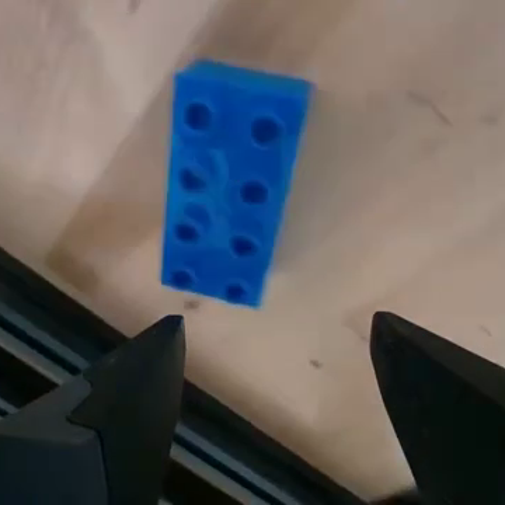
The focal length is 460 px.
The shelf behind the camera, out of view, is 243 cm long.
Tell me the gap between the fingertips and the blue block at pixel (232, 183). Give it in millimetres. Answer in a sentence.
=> I'd put it at 40 mm.
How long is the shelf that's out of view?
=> The shelf is 243 cm long.
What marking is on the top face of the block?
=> Two rows of round, dark holes
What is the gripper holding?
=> Nothing
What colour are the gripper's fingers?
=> Black or dark grey
